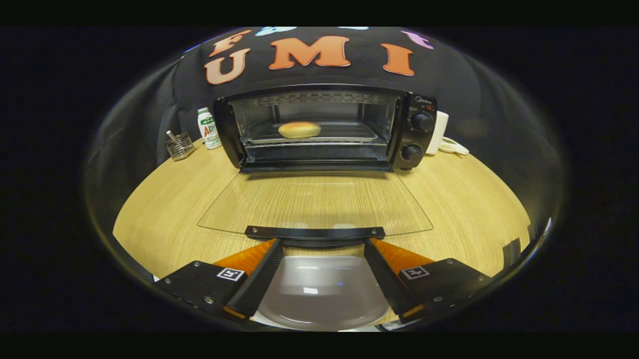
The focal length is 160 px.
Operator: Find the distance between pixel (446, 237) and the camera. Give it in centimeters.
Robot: approximately 16.3 cm
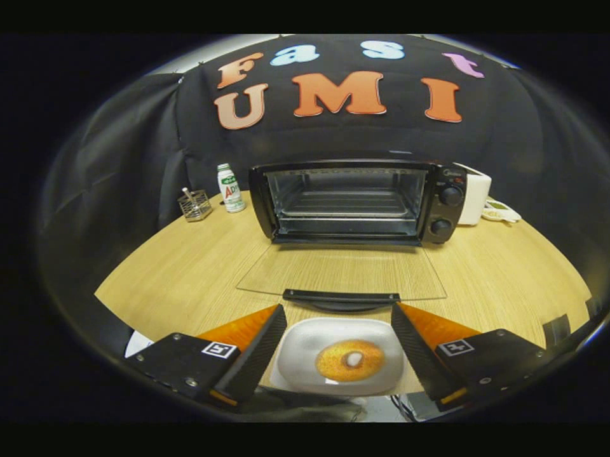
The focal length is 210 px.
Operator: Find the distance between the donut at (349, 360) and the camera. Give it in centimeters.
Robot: approximately 16.6 cm
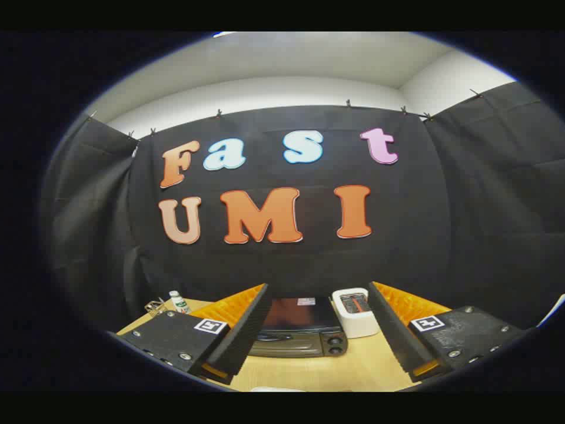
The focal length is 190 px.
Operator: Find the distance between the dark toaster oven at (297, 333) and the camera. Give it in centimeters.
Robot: approximately 37.7 cm
